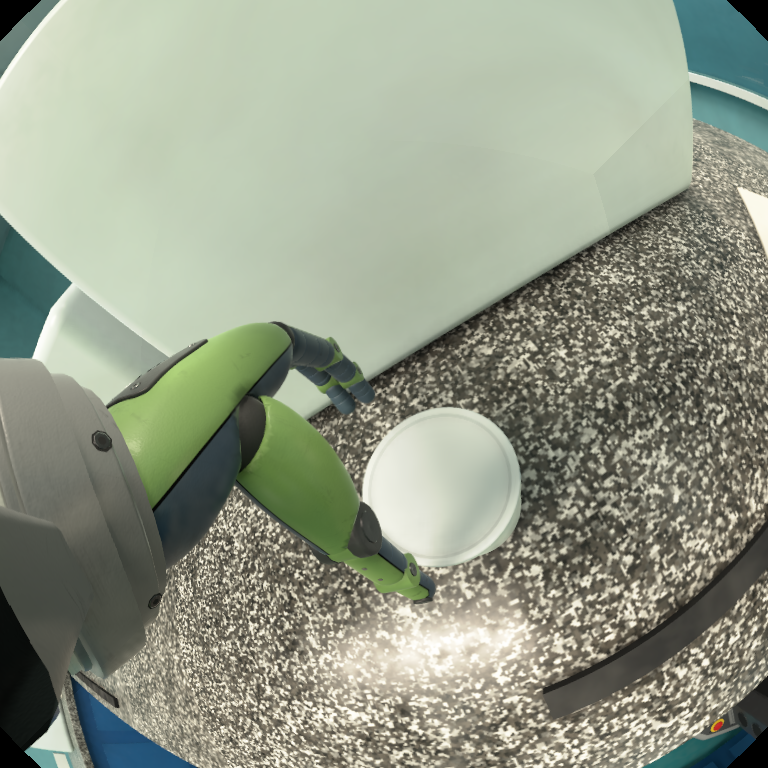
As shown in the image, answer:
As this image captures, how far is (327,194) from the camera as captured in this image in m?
0.202

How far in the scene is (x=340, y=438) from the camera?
14.35 inches

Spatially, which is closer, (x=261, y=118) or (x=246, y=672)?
(x=261, y=118)

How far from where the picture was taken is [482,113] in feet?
0.575

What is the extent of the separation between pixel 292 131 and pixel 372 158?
6.4 centimetres

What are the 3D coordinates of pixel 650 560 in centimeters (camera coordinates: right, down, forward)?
(21.3, 14.1, 15.3)

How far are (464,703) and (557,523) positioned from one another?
182mm

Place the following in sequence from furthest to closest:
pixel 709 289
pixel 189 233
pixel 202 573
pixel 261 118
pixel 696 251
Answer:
pixel 202 573 → pixel 696 251 → pixel 709 289 → pixel 189 233 → pixel 261 118

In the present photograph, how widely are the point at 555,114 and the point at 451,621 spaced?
46.6 centimetres

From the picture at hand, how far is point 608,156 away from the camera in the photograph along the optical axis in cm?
21.6

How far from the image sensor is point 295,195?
0.195 meters

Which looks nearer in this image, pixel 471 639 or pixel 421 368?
pixel 471 639

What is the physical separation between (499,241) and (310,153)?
198 mm

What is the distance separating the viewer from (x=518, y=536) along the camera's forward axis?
0.222 metres

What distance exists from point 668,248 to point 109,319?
28.63 inches

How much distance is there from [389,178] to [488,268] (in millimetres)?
145

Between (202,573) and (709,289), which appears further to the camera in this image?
(202,573)

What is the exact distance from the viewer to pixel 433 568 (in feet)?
0.790

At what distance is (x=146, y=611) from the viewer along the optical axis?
0.107 feet

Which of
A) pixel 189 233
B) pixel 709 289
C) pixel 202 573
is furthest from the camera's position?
pixel 202 573

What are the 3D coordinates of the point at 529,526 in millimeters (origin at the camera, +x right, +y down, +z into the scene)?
(122, 120, 222)

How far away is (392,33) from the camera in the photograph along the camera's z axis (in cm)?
11.5

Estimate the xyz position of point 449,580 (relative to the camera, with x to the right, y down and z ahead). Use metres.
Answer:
(0.057, 0.171, 0.229)
